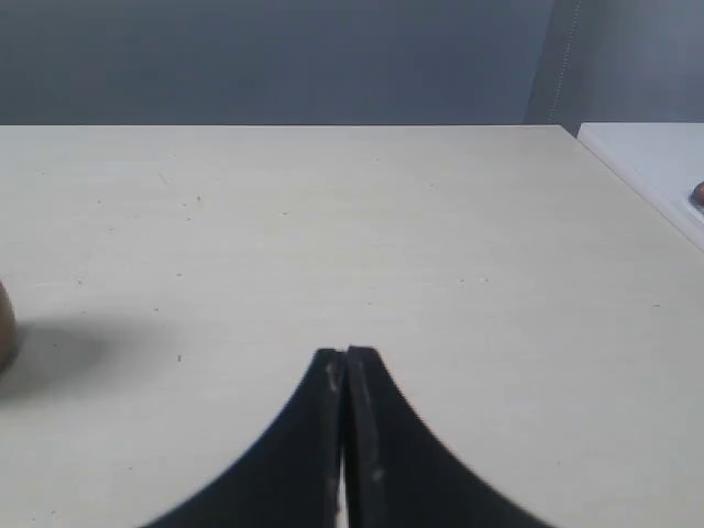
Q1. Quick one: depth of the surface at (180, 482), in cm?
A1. 27.5

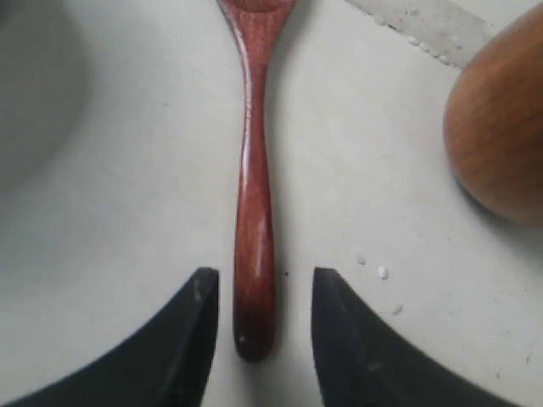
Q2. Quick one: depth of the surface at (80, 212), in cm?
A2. 14.5

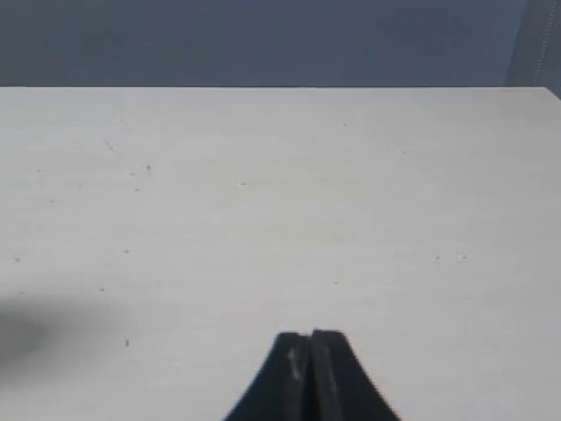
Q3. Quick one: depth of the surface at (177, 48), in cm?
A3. 85.8

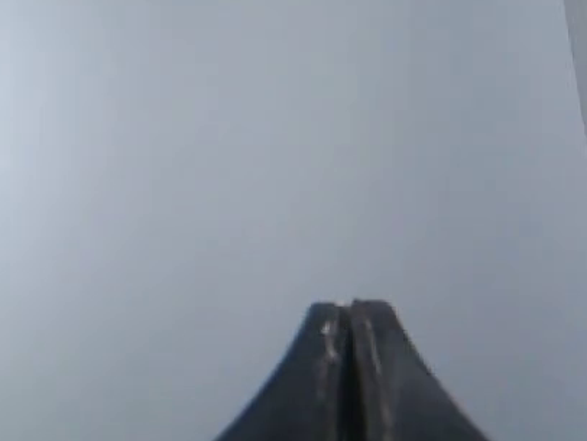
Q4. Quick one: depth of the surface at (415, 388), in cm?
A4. 8.8

